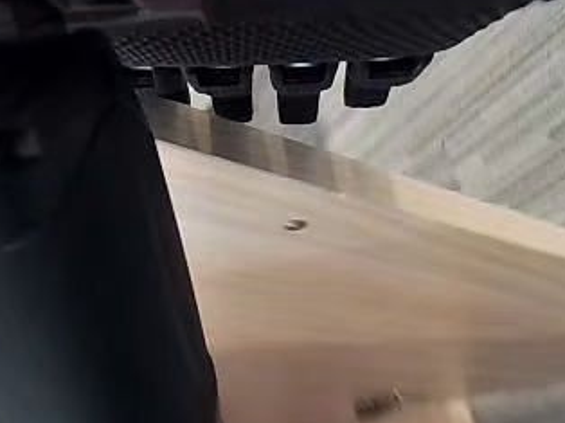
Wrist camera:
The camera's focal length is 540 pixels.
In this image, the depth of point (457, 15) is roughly 0.07 m.
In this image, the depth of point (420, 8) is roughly 0.06 m.
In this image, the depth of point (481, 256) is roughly 0.20 m.
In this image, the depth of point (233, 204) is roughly 0.16 m.
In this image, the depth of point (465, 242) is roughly 0.19 m.
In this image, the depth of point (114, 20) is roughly 0.06 m.
